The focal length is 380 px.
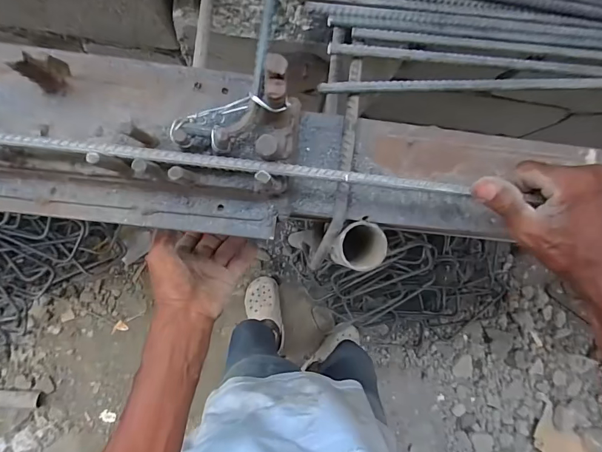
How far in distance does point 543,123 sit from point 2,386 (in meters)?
1.57

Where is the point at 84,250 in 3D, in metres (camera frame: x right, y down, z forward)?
(-0.649, 0.074, 1.130)

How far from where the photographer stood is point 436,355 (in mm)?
1286

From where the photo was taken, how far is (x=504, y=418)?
1.33 metres

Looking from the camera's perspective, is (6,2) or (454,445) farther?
(454,445)

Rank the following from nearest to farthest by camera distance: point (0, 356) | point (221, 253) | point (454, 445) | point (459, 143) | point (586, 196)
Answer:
1. point (586, 196)
2. point (459, 143)
3. point (221, 253)
4. point (0, 356)
5. point (454, 445)

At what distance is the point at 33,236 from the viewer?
1055 millimetres

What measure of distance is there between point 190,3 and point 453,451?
1.46 m

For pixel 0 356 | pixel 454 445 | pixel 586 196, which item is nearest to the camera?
pixel 586 196

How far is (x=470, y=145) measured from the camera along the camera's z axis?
1.228ft

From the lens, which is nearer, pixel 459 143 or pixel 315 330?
pixel 459 143

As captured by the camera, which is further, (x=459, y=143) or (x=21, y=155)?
(x=459, y=143)

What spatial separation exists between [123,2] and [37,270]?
929mm

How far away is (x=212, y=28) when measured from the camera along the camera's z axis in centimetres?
48.0

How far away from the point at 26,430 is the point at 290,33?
133.7 cm

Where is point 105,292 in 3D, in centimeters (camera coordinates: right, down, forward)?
(-60.7, 20.6, 116.9)

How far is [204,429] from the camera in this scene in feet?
1.69

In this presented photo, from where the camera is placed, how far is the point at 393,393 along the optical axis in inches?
50.15

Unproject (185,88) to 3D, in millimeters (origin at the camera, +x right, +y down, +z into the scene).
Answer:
(-106, -125, 345)

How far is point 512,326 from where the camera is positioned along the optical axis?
4.388ft

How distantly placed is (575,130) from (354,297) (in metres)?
0.73

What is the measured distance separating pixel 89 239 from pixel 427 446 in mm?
1269

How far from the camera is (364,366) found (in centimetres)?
80.6
